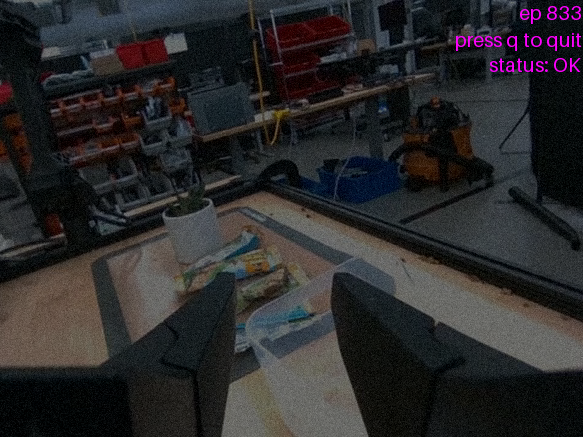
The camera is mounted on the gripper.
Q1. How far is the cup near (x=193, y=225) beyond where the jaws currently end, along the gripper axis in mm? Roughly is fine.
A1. 412 mm

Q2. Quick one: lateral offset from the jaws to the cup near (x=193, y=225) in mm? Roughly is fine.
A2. 86 mm left

